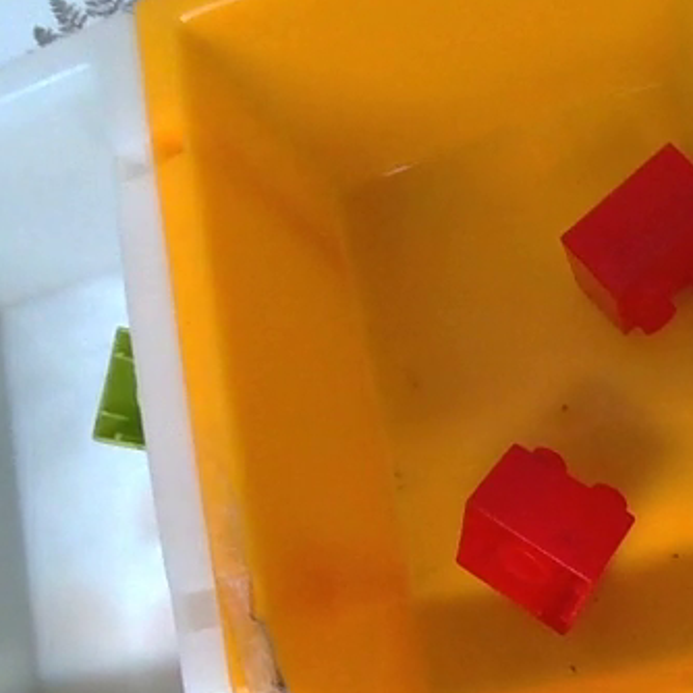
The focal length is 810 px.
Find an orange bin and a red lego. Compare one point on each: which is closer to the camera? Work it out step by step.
Orange bin: pixel (386, 131), depth: about 19.6 cm
Red lego: pixel (542, 532), depth: about 17.4 cm
Comparison: 17.4 < 19.6
Closer to the camera: red lego
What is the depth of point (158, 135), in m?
0.16
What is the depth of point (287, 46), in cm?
16.3
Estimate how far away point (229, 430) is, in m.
0.15
